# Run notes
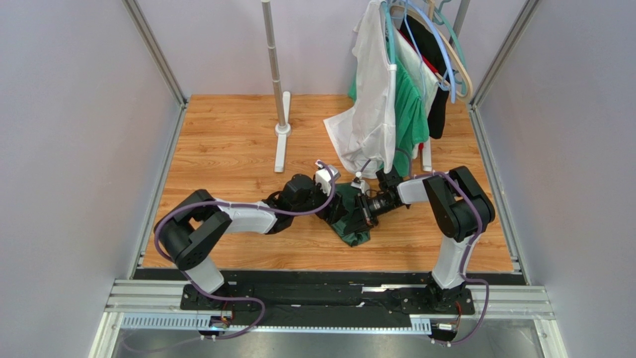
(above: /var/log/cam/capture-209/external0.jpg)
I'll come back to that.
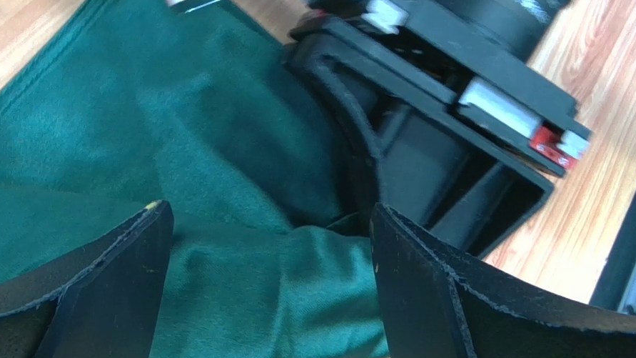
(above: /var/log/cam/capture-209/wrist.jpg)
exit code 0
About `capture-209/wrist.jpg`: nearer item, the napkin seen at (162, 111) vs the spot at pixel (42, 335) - The spot at pixel (42, 335)
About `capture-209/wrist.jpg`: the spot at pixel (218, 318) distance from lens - 0.160 meters
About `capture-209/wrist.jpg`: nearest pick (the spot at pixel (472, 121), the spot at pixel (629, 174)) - The spot at pixel (472, 121)
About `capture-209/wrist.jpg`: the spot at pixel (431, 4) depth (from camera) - 0.132 meters
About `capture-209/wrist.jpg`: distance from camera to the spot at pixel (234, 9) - 0.219 meters
